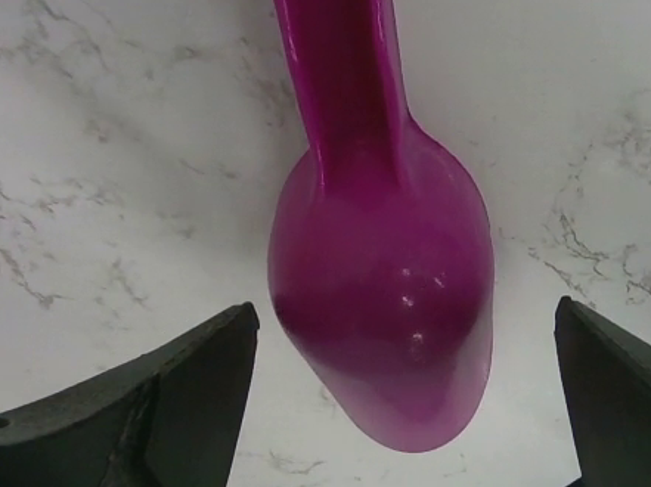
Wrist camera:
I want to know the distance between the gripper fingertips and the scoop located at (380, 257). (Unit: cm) Roughly 2.9 cm.
